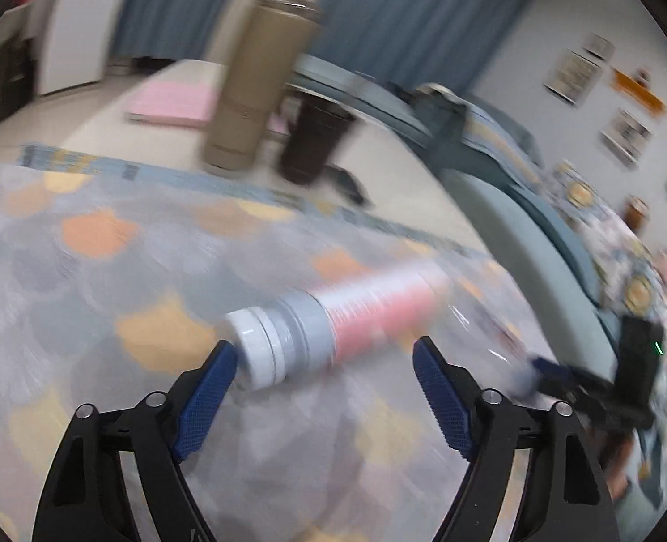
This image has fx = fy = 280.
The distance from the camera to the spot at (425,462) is 0.148 metres.
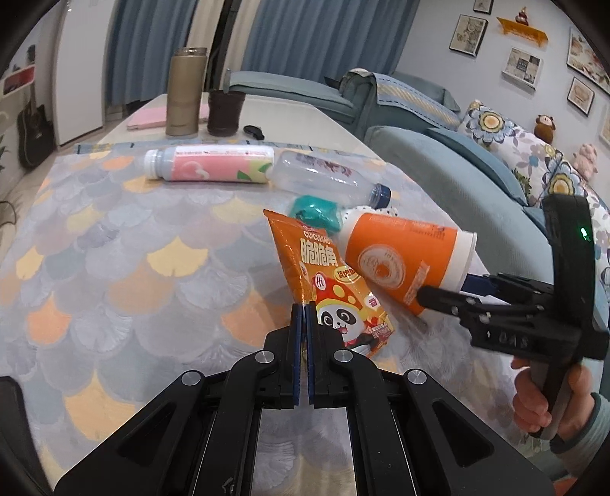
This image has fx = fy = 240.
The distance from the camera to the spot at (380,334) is 0.154 metres.
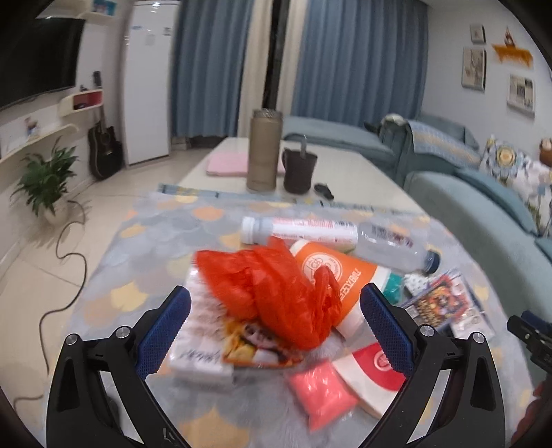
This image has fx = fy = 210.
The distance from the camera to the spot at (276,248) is 0.185 metres.
